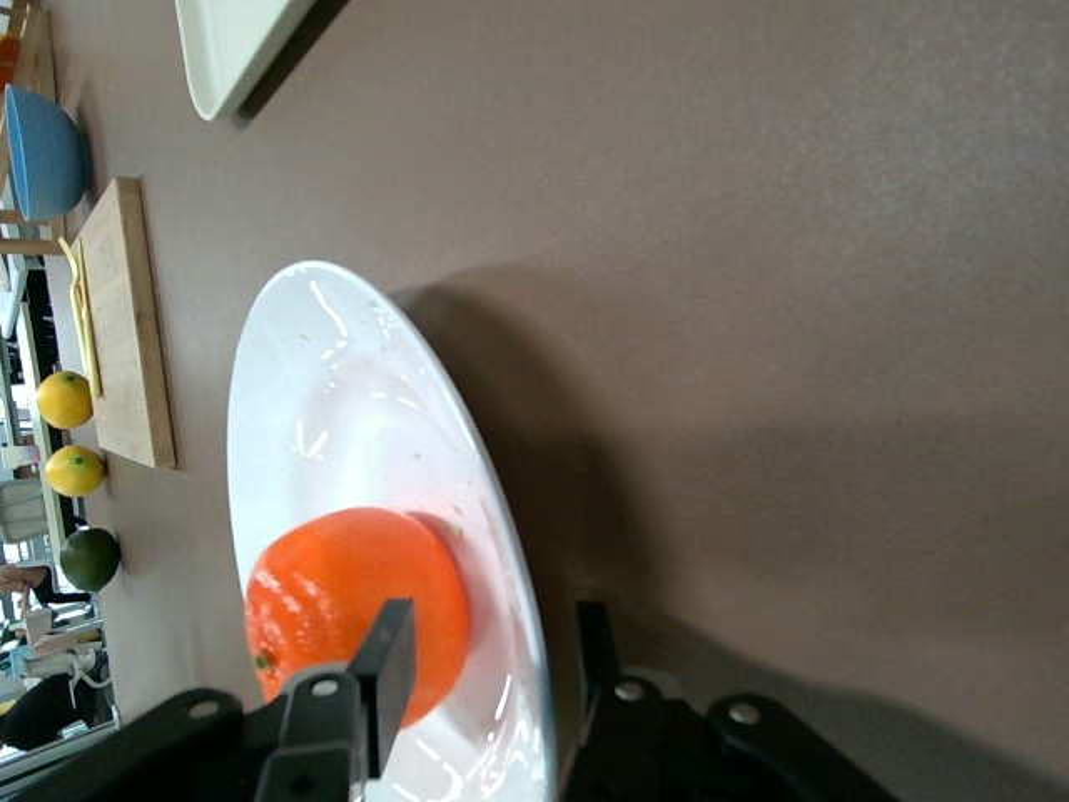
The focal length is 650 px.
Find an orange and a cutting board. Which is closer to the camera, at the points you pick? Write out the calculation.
Orange: at (321, 583), depth: about 17.4 cm
Cutting board: at (131, 413), depth: about 58.1 cm
Depths: 17.4 < 58.1
Answer: orange
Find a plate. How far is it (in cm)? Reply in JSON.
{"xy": [346, 413], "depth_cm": 24.5}
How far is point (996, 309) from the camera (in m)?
0.099
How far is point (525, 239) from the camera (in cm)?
17.8
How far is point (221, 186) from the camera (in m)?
0.363
